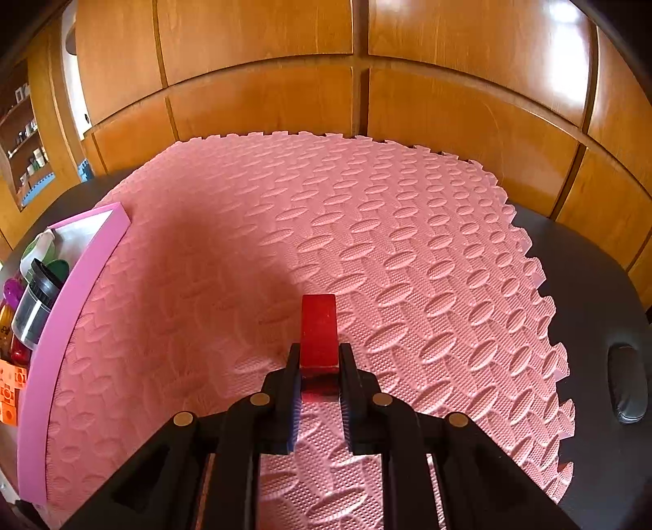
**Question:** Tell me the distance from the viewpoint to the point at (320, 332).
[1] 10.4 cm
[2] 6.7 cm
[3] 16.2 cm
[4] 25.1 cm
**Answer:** 1

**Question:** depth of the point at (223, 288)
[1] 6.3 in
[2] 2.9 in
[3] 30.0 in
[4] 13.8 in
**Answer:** 1

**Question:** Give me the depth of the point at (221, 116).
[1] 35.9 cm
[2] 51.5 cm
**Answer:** 1

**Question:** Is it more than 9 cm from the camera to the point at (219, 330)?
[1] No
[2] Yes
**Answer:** 2

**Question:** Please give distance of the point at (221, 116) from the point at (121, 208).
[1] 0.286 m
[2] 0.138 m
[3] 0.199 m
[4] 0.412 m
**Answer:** 1

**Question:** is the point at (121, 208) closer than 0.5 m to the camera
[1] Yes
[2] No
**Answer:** 1

